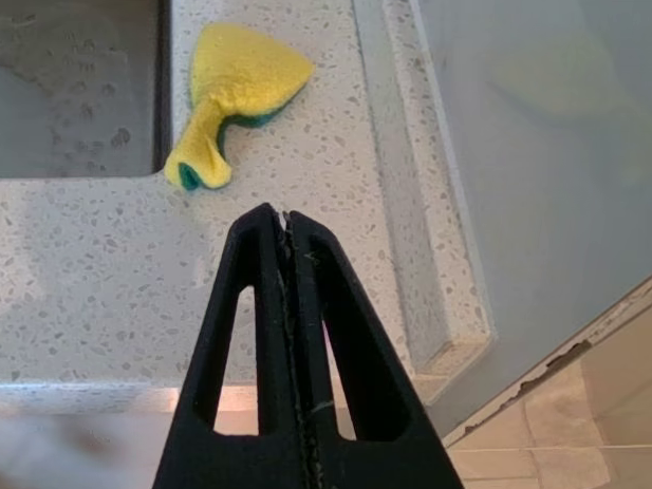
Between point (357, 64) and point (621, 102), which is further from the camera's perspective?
point (357, 64)

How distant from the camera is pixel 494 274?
0.273 meters

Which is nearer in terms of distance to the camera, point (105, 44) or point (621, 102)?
point (621, 102)

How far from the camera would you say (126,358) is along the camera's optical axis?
0.280 metres

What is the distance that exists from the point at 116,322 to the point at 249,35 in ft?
0.568

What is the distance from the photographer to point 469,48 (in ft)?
0.952

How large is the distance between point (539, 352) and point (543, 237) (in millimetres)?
39

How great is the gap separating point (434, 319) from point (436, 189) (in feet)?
0.186

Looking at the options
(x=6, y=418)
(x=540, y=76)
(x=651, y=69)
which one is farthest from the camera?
(x=6, y=418)

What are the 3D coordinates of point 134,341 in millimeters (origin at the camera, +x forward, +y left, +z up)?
(284, 83, -42)

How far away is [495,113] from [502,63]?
18 mm

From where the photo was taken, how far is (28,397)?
0.273m

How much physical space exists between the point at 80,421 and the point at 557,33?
25.5cm

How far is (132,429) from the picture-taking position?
12.81 inches

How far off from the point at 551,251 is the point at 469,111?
0.081 meters

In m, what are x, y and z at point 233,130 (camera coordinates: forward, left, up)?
(0.349, 0.049, 0.059)

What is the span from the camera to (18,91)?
1.960ft

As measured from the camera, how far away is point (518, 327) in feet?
0.834

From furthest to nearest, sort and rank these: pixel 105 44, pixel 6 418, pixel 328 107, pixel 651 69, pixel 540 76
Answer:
pixel 105 44 > pixel 328 107 > pixel 6 418 > pixel 540 76 > pixel 651 69

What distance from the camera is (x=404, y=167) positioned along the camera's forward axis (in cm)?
32.1

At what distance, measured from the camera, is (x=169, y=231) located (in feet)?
1.029

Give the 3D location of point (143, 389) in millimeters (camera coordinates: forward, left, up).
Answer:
(278, 78, -61)

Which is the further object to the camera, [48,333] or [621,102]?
[48,333]
